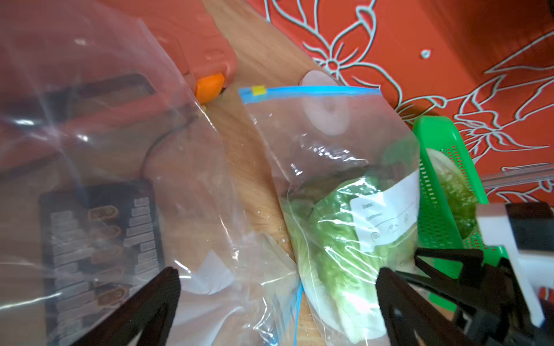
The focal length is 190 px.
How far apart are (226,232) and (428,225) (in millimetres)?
352

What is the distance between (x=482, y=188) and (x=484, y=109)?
174 millimetres

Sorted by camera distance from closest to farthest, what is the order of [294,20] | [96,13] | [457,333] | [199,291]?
1. [457,333]
2. [96,13]
3. [199,291]
4. [294,20]

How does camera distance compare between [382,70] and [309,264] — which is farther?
[382,70]

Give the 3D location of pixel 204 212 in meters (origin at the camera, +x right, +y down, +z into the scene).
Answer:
(-0.081, 0.045, 0.206)

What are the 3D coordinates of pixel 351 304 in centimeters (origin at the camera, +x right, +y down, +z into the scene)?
(7.3, 13.3, 20.1)

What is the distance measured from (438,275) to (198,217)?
27.4 centimetres

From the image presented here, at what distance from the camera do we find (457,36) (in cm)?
34.2

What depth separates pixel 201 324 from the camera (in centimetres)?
18.1

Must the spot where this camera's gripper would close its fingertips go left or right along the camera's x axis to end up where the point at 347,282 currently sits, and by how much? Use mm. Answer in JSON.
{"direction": "right", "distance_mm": 69}

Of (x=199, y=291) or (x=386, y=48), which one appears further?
(x=386, y=48)

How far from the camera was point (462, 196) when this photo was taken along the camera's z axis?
1.197 feet

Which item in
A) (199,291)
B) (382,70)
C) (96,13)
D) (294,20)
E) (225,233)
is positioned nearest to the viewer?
(96,13)

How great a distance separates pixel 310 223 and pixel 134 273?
0.16m

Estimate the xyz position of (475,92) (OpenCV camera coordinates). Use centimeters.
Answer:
(42.9, -15.4, 42.6)

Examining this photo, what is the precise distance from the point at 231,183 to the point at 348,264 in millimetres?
152

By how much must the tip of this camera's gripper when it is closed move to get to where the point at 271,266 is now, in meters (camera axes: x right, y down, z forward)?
(-0.011, 0.060, 0.135)

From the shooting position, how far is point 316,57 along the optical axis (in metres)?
0.42

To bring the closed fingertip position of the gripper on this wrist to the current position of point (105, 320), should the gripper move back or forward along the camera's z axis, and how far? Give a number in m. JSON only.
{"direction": "back", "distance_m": 0.031}

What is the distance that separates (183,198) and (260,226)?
3.61 inches

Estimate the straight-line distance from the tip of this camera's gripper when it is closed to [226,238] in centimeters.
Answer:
13.2

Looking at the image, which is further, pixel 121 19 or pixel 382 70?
pixel 382 70

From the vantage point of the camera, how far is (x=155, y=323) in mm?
81

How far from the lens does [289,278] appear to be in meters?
0.24

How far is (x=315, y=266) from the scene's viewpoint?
0.21m

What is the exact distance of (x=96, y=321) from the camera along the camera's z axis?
133 millimetres

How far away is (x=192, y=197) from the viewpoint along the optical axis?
0.667ft
